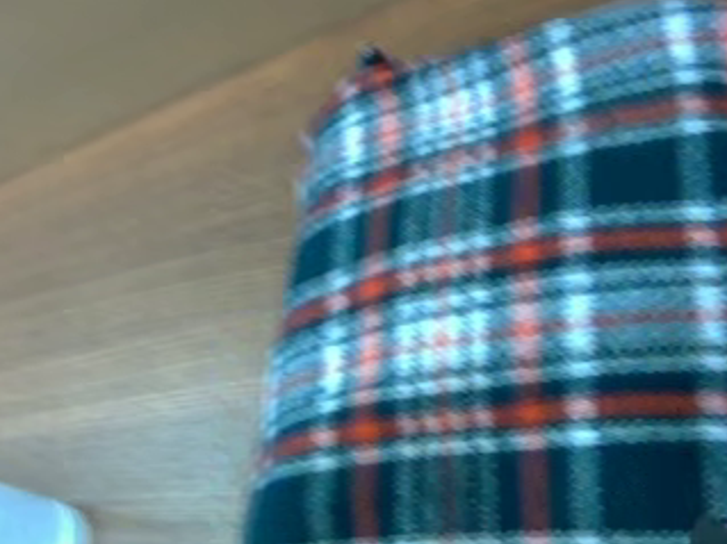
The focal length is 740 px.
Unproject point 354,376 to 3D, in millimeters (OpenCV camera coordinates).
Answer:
(-2, 27, 190)

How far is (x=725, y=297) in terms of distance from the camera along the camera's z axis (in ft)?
0.529

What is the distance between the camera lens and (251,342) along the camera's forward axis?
0.967 feet

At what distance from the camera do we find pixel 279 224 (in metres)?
0.313

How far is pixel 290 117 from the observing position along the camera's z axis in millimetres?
338

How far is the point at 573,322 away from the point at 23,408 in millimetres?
296

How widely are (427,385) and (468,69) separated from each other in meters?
0.093

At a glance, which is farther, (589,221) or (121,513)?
(121,513)

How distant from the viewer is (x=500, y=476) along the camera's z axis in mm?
167

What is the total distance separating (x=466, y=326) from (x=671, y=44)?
87mm

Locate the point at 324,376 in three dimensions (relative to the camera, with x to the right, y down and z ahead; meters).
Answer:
(-0.010, 0.028, 0.196)

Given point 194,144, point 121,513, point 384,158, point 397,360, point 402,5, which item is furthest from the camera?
point 194,144

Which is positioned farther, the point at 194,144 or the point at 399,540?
the point at 194,144

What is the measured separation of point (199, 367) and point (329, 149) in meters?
0.122

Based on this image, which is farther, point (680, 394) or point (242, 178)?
point (242, 178)

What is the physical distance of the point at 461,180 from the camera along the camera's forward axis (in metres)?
0.199

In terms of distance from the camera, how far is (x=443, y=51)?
30.0 centimetres

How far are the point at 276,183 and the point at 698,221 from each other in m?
0.196

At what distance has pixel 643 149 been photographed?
17.9 centimetres

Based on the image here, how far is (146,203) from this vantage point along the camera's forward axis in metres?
0.373

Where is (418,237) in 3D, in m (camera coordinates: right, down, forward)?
(0.014, -0.009, 0.196)

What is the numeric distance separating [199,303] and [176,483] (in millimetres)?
77

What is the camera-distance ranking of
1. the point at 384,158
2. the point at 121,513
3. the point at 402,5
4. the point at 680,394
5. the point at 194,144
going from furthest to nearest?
the point at 194,144 > the point at 402,5 > the point at 121,513 > the point at 384,158 > the point at 680,394
